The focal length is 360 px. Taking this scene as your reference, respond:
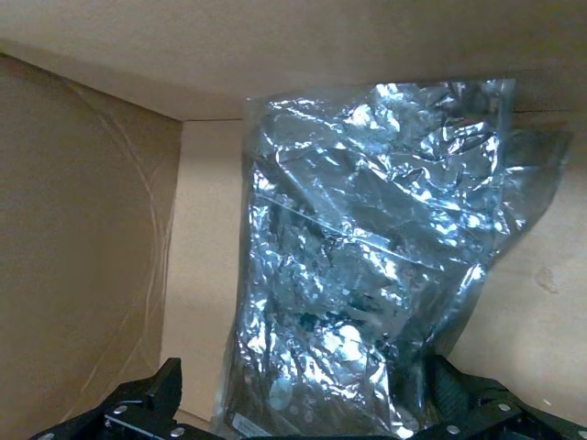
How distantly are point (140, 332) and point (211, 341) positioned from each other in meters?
0.058

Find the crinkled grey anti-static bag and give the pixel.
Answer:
[367,258]

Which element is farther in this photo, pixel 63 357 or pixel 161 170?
pixel 161 170

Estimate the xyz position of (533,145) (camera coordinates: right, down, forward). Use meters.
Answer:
(0.128, -0.039, 0.188)

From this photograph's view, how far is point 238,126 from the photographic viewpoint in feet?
0.855

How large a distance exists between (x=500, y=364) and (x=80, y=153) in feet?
0.901

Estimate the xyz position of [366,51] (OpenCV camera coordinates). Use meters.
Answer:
(0.030, -0.065, 0.140)

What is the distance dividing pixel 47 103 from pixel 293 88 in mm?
138

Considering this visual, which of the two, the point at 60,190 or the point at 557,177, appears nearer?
the point at 557,177

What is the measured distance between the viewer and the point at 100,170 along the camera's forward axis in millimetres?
234

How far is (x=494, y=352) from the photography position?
199mm

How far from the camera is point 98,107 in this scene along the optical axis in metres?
0.226

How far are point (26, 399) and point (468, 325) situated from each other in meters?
0.262

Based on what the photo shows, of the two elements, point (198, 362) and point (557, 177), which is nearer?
point (557, 177)

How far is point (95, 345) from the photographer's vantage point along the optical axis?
245 millimetres

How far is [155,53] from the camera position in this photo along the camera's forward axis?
0.161 m

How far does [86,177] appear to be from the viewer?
226 mm

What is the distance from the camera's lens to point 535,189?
0.615 feet

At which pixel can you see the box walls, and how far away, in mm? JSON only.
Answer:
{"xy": [83, 230], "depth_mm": 229}
